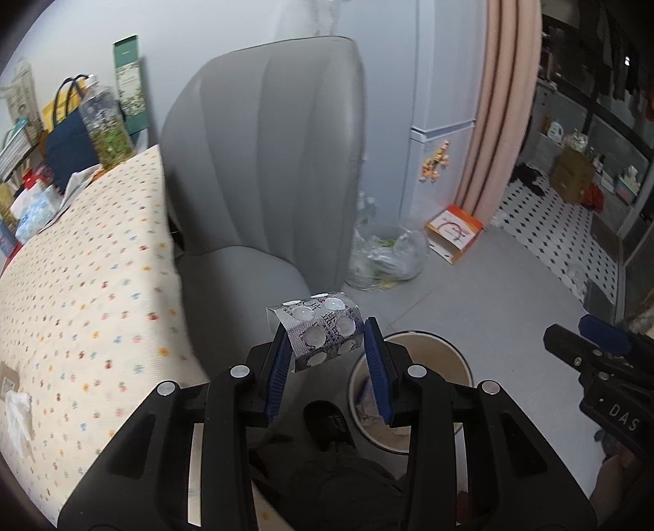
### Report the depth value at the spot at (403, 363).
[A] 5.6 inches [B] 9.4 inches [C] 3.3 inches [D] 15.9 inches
C

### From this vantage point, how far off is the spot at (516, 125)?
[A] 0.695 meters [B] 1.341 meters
A

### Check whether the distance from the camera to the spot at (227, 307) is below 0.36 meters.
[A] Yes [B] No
B

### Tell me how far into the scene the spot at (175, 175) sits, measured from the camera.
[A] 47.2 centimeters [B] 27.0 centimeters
A

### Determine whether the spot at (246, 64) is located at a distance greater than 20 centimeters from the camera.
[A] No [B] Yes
B

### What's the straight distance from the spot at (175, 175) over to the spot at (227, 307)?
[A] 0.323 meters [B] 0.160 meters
A

